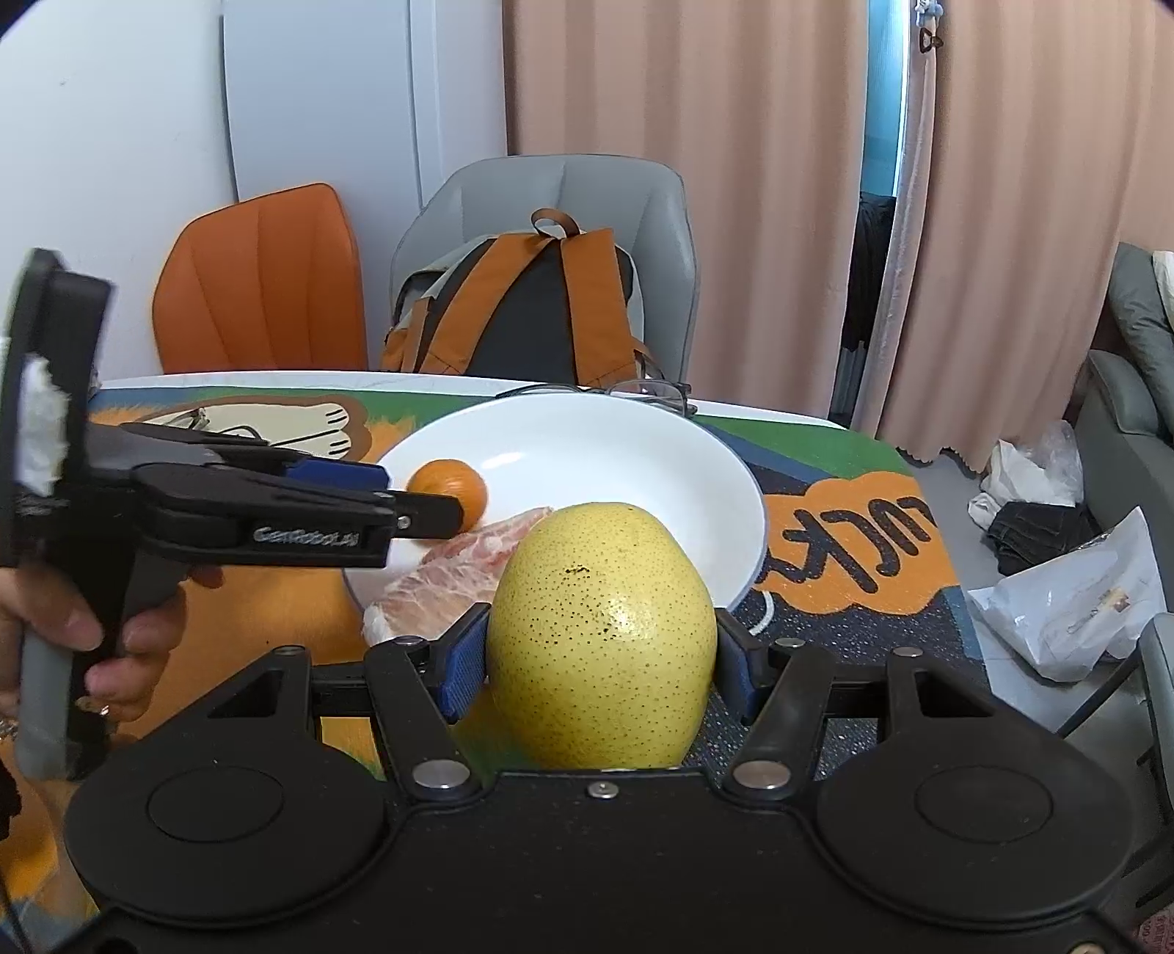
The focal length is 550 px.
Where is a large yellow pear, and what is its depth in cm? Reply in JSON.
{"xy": [601, 647], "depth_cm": 9.9}
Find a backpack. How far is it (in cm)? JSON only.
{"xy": [519, 306], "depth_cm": 64.9}
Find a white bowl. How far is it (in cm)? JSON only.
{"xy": [569, 448], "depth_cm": 32.7}
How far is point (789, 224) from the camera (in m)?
1.23
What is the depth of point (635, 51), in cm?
102.6
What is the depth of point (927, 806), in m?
0.04
